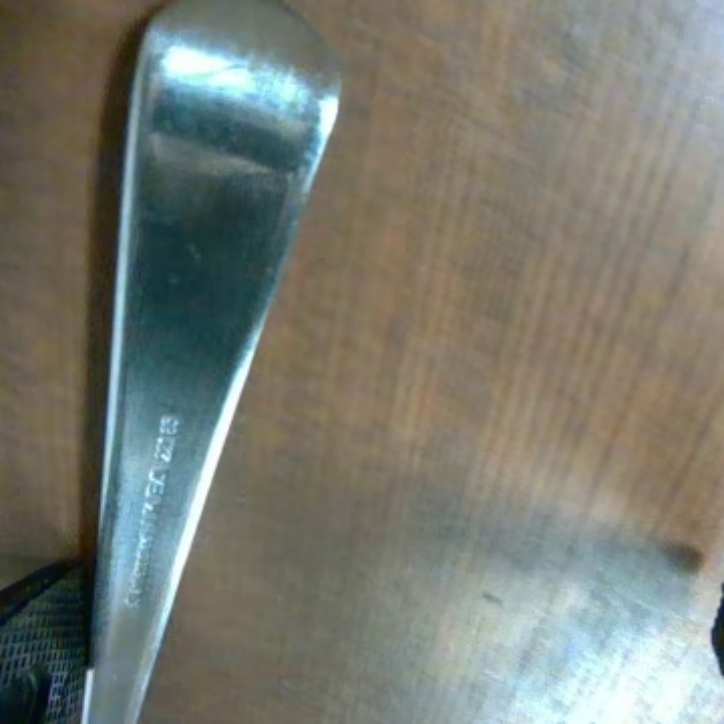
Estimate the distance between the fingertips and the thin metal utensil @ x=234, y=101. 0.070 meters
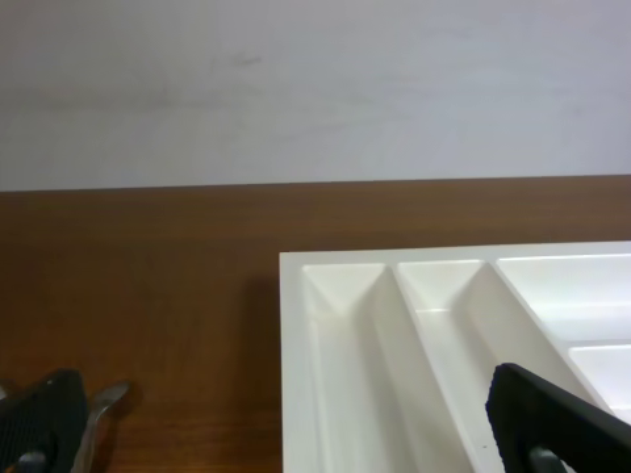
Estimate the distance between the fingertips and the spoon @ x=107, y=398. 0.245 meters
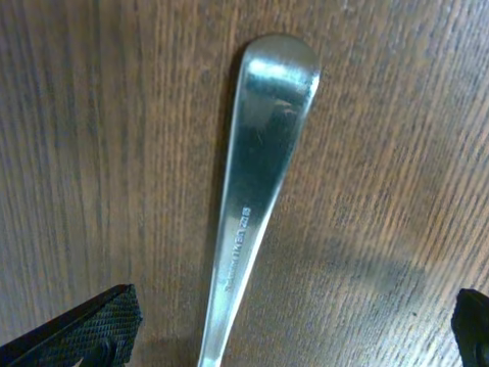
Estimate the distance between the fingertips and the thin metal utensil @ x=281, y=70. 0.064 meters
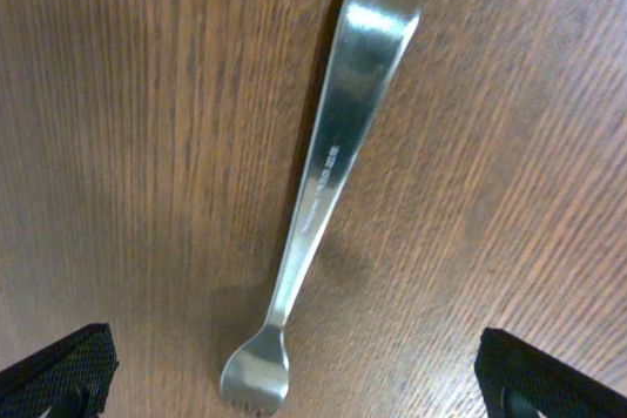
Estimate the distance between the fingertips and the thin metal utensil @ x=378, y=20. 0.084 meters
